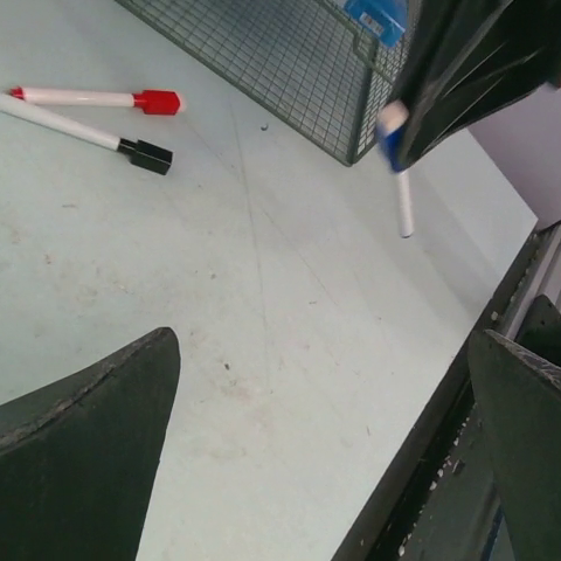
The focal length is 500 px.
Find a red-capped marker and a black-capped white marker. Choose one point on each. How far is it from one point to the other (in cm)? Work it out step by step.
Red-capped marker: at (158, 102), depth ~ 34.2 cm
Black-capped white marker: at (151, 157), depth ~ 31.5 cm
Gap across the image ~ 4.5 cm
Depth gap = 34.2 - 31.5 = 2.7 cm
Distance = sqrt(gap across the image**2 + depth gap**2) = sqrt(4.5**2 + 2.7**2) = 5.2 cm
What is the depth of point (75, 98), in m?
0.305
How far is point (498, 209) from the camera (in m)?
0.626
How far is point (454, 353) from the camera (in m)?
0.431
